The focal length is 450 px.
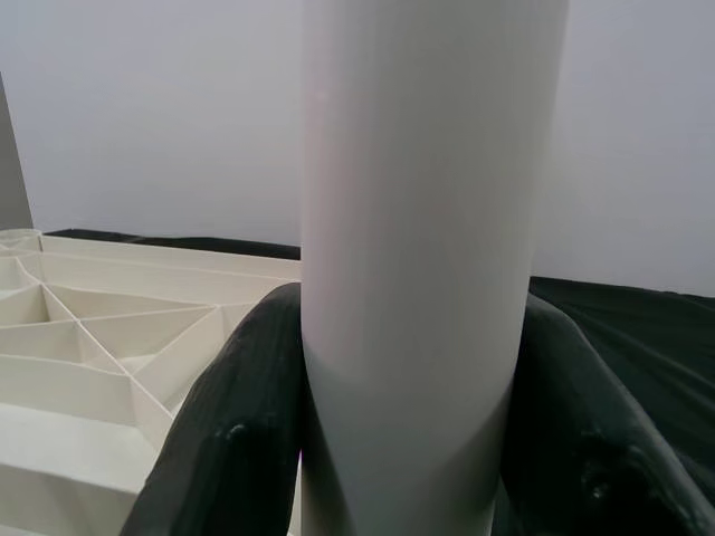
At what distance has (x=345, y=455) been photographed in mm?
66

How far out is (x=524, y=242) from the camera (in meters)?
0.062

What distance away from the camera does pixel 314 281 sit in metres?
0.065

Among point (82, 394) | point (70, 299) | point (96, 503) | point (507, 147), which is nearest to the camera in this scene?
point (507, 147)

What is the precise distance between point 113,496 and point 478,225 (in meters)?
0.188

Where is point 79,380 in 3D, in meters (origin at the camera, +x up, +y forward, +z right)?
(-0.065, 0.248, -0.152)

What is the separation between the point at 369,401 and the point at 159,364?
9.18 inches

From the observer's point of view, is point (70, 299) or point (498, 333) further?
point (70, 299)

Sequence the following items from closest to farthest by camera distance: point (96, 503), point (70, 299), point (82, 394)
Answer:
1. point (96, 503)
2. point (82, 394)
3. point (70, 299)

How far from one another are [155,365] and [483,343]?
0.796ft

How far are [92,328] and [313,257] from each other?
0.971 ft

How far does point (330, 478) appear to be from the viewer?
0.068m

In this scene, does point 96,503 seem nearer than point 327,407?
No

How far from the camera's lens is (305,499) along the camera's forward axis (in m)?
0.073

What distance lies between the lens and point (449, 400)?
6.1 centimetres

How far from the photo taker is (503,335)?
0.063 metres

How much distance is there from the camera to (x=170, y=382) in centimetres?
26.7

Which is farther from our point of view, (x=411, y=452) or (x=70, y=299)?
(x=70, y=299)

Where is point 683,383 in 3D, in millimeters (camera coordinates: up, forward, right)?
(-101, 377, 271)

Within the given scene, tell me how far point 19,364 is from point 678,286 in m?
0.664

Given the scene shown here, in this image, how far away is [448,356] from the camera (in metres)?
0.060

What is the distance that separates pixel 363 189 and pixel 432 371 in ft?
0.084

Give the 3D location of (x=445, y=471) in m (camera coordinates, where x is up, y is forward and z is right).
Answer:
(-0.030, 0.065, 0.012)
